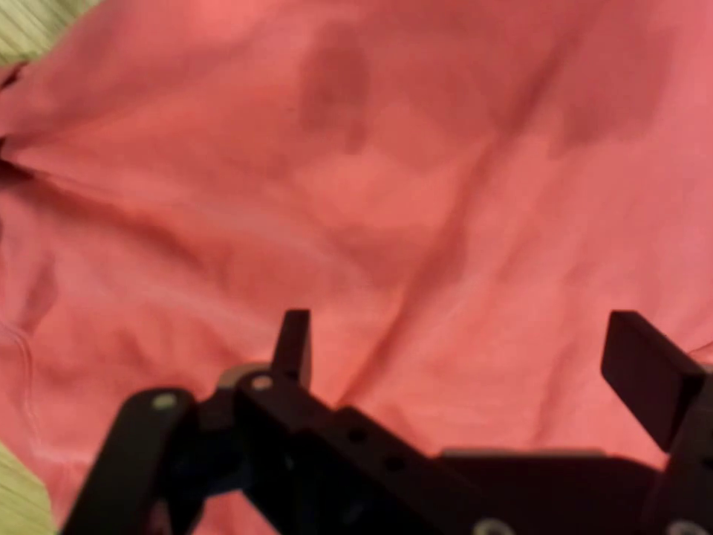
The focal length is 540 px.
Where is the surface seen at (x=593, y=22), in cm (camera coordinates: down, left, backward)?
(-11.8, -11.4, -26.4)

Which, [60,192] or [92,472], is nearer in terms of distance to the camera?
[92,472]

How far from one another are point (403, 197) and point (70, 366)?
0.221 m

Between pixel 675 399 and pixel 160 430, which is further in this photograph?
pixel 675 399

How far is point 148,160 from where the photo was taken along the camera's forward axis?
0.275m

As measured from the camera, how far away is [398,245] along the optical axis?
31.1 centimetres

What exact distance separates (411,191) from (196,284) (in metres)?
0.130

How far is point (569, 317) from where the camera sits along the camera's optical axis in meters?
0.347

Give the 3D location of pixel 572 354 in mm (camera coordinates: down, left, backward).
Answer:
(58, -143, -362)

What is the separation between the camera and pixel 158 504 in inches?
3.29

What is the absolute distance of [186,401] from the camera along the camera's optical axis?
107 millimetres

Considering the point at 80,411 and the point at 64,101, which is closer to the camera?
the point at 64,101

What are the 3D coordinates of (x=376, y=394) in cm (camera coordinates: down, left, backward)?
(8.3, -1.3, -35.5)

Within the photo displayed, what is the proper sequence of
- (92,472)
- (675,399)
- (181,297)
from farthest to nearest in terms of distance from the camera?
1. (181,297)
2. (675,399)
3. (92,472)

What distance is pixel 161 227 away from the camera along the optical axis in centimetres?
29.1

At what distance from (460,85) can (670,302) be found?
198 mm

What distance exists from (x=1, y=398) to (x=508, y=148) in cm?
32.5

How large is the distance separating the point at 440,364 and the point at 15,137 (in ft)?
0.875

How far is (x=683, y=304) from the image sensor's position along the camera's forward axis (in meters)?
0.345

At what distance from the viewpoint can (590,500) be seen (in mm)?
85

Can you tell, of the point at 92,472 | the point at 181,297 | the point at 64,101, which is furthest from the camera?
the point at 181,297

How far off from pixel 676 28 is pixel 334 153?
0.178 meters

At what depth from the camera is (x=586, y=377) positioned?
0.373 meters
